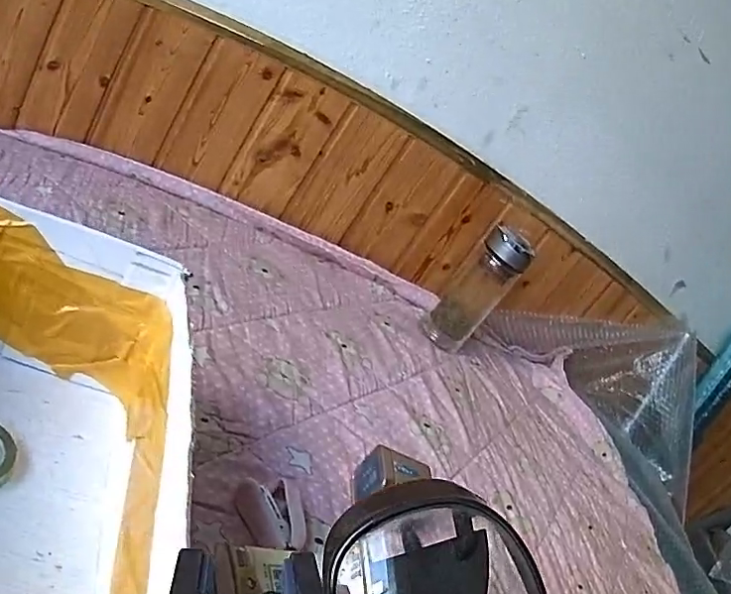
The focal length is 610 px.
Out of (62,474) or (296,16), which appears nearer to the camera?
(62,474)

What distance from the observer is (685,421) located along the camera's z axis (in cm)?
108.3

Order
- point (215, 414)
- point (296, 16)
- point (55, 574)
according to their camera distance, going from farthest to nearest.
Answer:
point (296, 16)
point (215, 414)
point (55, 574)

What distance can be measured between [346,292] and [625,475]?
56.1 cm

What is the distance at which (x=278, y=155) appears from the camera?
0.766 metres

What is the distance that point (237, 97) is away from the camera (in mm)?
711

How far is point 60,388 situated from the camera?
38.5 cm

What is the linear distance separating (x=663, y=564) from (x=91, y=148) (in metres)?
0.970

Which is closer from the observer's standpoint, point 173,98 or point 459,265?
point 173,98

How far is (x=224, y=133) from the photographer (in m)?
0.730

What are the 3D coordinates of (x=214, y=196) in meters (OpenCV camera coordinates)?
(-0.190, -0.133, 0.768)

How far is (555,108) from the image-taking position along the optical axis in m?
0.819

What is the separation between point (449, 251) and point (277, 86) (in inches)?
13.82

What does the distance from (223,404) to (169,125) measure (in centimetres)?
39.8

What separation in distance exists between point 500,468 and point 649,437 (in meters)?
0.604

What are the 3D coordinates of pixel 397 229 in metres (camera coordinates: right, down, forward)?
(0.046, -0.096, 0.867)

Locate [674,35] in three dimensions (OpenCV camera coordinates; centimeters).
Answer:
(48.1, -41.1, 78.4)

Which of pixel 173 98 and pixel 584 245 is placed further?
pixel 584 245

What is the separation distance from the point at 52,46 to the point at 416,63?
441 millimetres

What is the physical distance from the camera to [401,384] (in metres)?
0.692

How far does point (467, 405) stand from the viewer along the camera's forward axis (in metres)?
0.755

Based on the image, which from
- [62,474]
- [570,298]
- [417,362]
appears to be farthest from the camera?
[570,298]

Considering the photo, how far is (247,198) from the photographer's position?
2.582 feet
